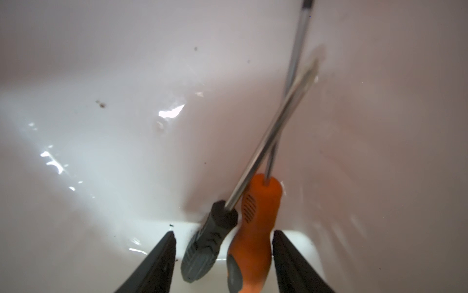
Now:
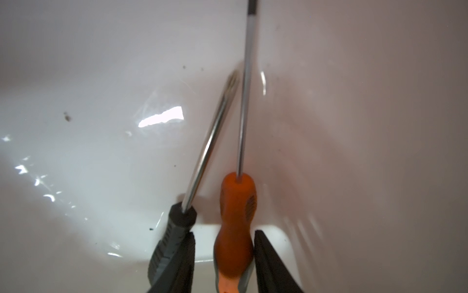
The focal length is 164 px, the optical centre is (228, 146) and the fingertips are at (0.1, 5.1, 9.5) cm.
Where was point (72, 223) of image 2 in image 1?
[92, 215]
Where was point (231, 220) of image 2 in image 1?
[257, 224]
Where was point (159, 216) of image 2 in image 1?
[181, 213]
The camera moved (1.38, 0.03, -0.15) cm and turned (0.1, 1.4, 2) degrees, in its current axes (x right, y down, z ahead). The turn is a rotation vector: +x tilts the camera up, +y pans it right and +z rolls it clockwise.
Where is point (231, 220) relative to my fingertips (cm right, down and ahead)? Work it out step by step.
Match in image 1: (257, 224)
Lens distortion: small
Without the rotation = (257, 224) rotated by (-0.1, -1.4, -2) degrees = (256, 223)
Parallax in x = 256 − 231 = 25 px
Pixels from centre = 256 − 228 = 28 px
Depth = (focal length × move right − pixels from centre × move ahead) / parallax = (164 × 1.38 − 28 × (-0.15)) / 25 = (226.32 − (-4.2)) / 25 = 230.52 / 25 = 9.2 cm
Right of the camera ≈ 0.2 cm
Down from the camera ≈ 3.9 cm
Offset = (right, down, depth) − fingertips = (0.2, 3.9, 9.2) − (0.1, 5.1, 9.5) = (0.1, -1.2, -0.3) cm
Between the fingers? maybe
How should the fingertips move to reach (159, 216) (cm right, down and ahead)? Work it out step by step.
Match in image 1: (181, 213)
Lens distortion: small
Without the rotation = (181, 213) rotated by (-0.1, -1.4, -2) degrees = (179, 215)
Parallax in x = 179 − 159 = 20 px
Pixels from centre = 179 − 228 = -49 px
Depth = (focal length × move right − pixels from centre × move ahead) / parallax = (164 × 1.38 − (-49) × (-0.15)) / 20 = (226.32 − 7.35) / 20 = 218.97 / 20 = 10.9 cm
Right of the camera ≈ -4.6 cm
Down from the camera ≈ 4.4 cm
Offset = (right, down, depth) − fingertips = (-4.6, 4.4, 10.9) − (0.1, 5.1, 9.5) = (-4.7, -0.7, 1.4) cm
Between the fingers? no
